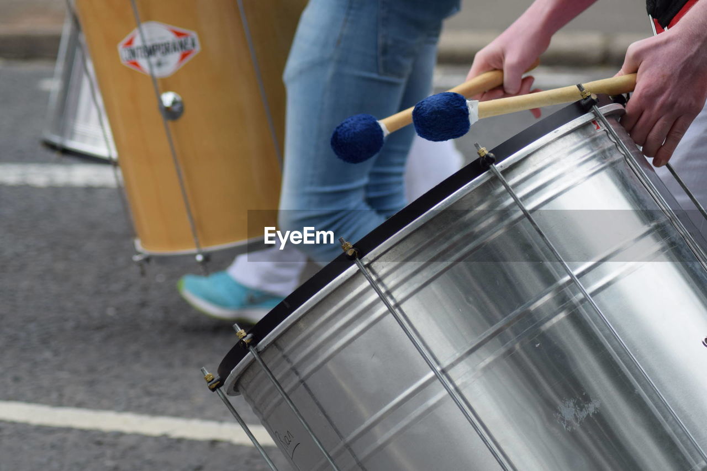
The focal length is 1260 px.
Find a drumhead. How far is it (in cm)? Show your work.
Pixel: (399, 226)
Edges: (217, 370), (605, 95)
Span in the image = sqrt((605 - 217)^2 + (370 - 95)^2) = 476 px
Physical span ≈ 49.3 cm
Depth = focal length * physical span / span in the image = 1260 * 49.3 / 476 = 130.5 cm
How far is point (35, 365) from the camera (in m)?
2.464
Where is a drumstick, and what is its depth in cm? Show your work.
Pixel: (469, 112)
Edges: (414, 122), (635, 82)
Span in the image = sqrt((635 - 414)^2 + (122 - 82)^2) = 225 px
Physical span ≈ 23.9 cm
Depth = focal length * physical span / span in the image = 1260 * 23.9 / 225 = 133.8 cm
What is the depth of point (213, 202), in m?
2.290
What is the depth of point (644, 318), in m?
1.288
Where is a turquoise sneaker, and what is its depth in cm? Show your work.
Pixel: (226, 297)
Edges: (177, 286), (272, 308)
Span in the image = sqrt((272 - 177)^2 + (308 - 286)^2) = 98 px
Physical span ≈ 19.6 cm
Depth = focal length * physical span / span in the image = 1260 * 19.6 / 98 = 252.0 cm
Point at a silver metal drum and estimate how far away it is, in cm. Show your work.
Pixel: (77, 103)
Edges: (67, 18), (84, 154)
Span in the image = sqrt((84 - 67)^2 + (154 - 18)^2) = 137 px
Physical span ≈ 33.7 cm
Depth = focal length * physical span / span in the image = 1260 * 33.7 / 137 = 309.9 cm
